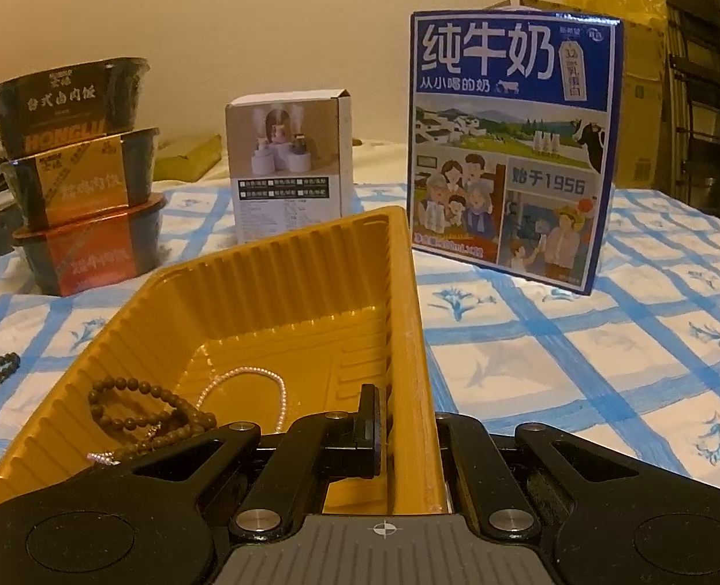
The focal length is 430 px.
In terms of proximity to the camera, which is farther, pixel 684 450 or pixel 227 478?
pixel 684 450

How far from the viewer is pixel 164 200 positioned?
48.3cm

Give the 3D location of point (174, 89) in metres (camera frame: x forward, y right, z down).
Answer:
(1.118, -0.571, -0.612)

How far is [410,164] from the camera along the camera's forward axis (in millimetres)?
479

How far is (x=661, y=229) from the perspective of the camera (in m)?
0.591

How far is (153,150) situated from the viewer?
450mm

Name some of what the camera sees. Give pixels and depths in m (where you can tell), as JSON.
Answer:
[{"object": "pale pearl strand", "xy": [247, 378]}, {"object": "milk box", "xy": [513, 147], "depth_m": 0.396}, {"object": "brown bead bracelet", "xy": [149, 407]}, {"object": "blue-checked cloth", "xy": [674, 355], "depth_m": 0.295}, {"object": "ribbed yellow plastic tray", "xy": [293, 297], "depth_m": 0.291}]

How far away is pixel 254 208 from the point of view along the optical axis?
1.633 feet

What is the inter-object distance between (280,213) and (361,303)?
0.249 m

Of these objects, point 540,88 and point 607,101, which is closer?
point 607,101

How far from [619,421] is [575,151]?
0.253m

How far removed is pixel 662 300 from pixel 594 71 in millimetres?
248

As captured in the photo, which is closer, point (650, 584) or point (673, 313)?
point (650, 584)

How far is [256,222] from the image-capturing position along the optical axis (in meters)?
0.505

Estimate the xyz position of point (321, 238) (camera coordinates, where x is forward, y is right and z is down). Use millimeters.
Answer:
(276, -25, -34)

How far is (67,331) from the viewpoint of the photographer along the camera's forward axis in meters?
0.356

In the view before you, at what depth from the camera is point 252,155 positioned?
0.470 m

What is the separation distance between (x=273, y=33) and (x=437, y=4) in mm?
498
